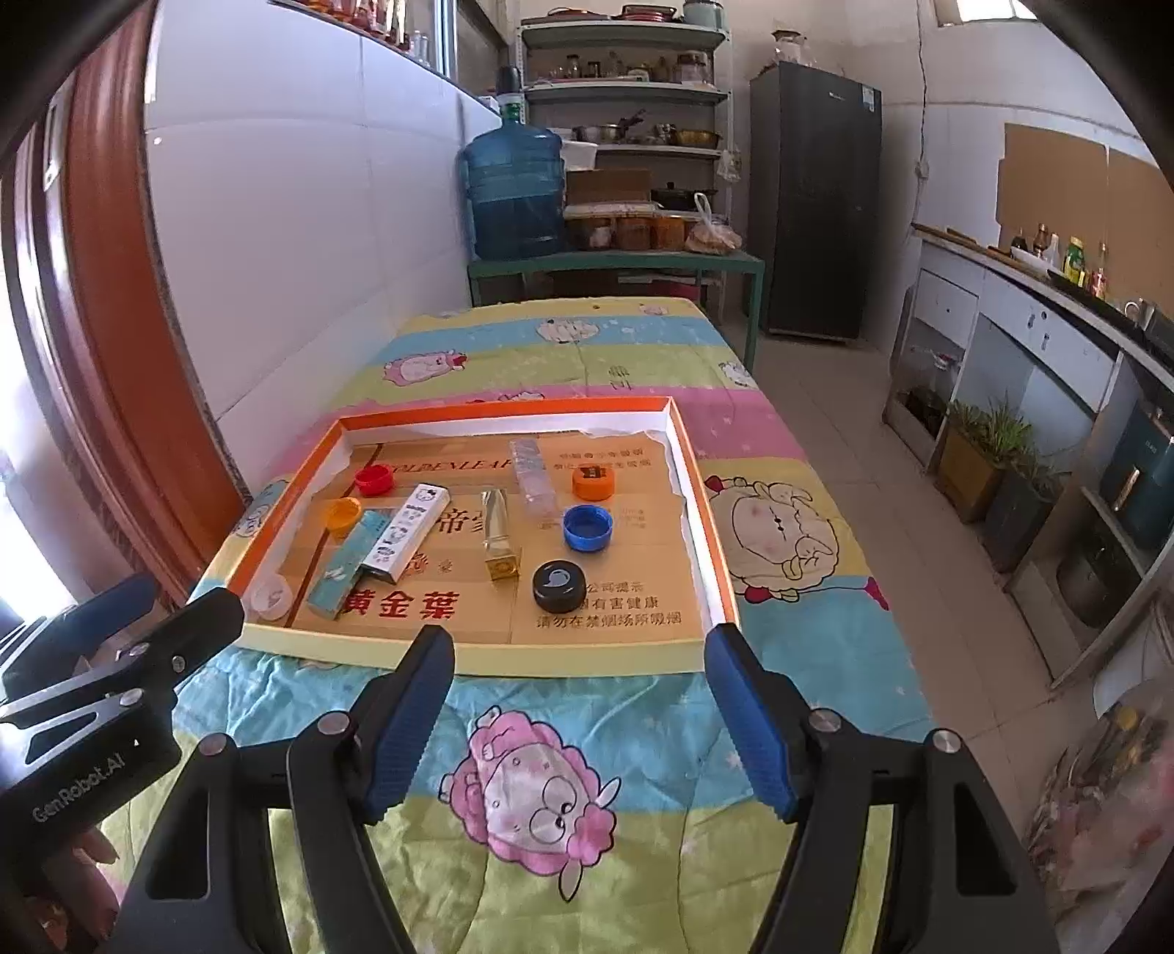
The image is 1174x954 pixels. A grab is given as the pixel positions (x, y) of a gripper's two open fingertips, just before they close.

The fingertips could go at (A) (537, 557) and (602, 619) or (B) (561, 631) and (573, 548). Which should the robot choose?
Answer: A

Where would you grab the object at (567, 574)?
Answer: [[514, 597], [606, 586]]

